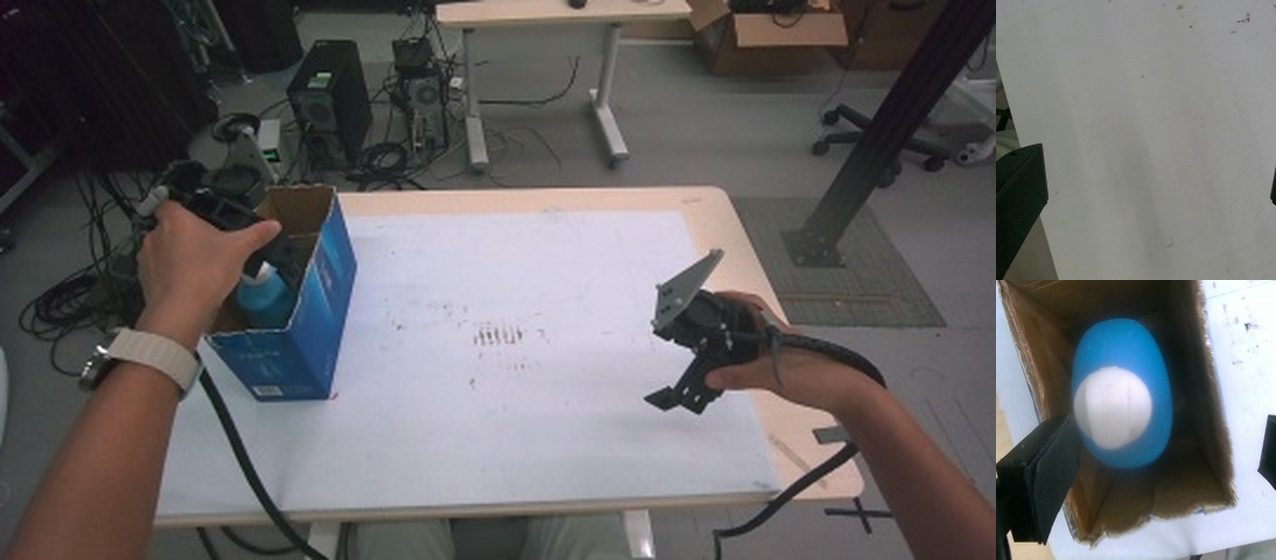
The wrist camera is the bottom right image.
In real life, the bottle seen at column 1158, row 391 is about 8.3 centimeters long.
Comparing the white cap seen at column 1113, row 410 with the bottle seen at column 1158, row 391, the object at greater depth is the bottle.
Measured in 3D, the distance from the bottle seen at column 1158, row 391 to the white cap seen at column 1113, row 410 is 3.6 centimeters.
